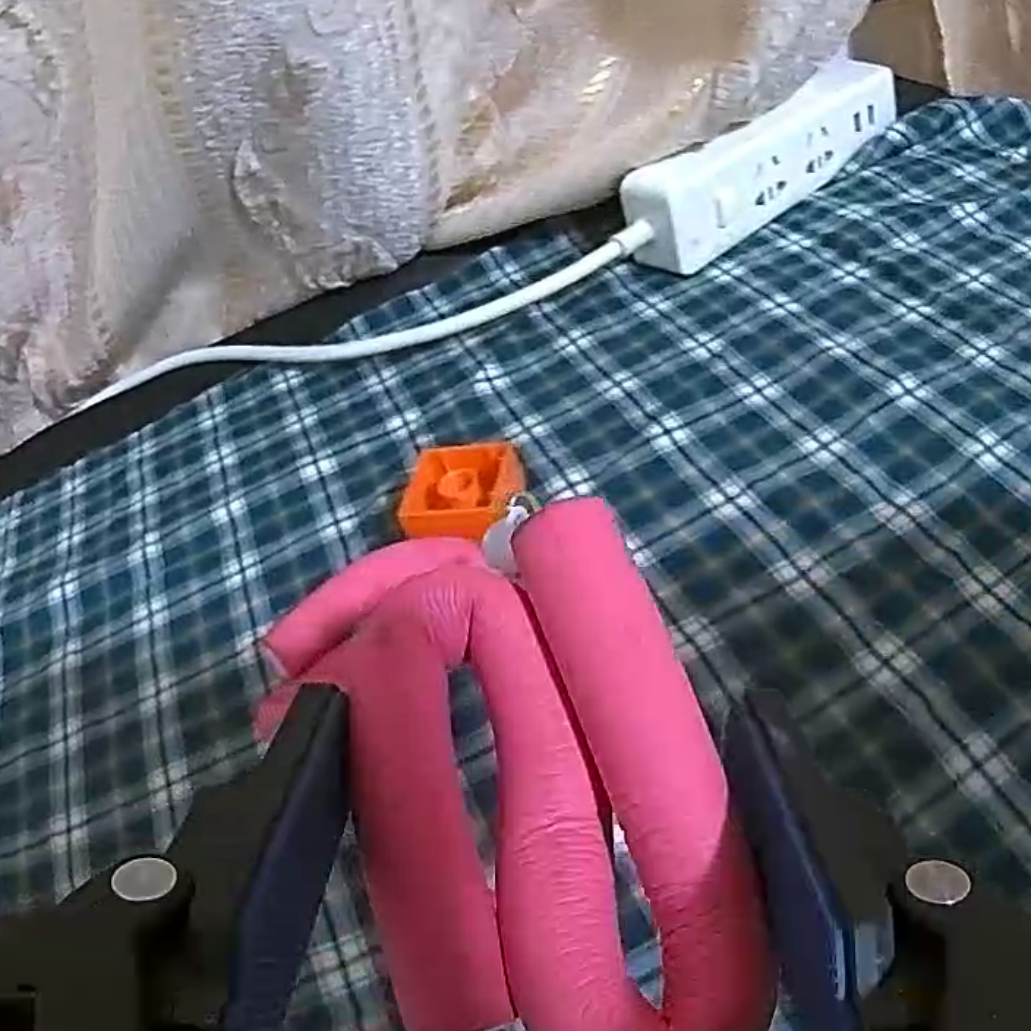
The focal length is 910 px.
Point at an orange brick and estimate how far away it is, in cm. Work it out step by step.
Location: (460, 489)
Opposite edges: (402, 491), (523, 491)
Span in pixels = 523 - 402 = 121 px
True span ≈ 3.8 cm
Distance from the camera = focal length * true span / span in pixels = 910 * 3.8 / 121 = 28.6 cm
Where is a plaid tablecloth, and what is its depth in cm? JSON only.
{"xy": [899, 429], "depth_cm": 27.5}
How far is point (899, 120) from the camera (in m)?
0.42
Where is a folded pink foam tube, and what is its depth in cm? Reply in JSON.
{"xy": [560, 797], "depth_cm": 9.8}
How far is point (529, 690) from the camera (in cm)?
10.7
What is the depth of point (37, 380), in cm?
40.4
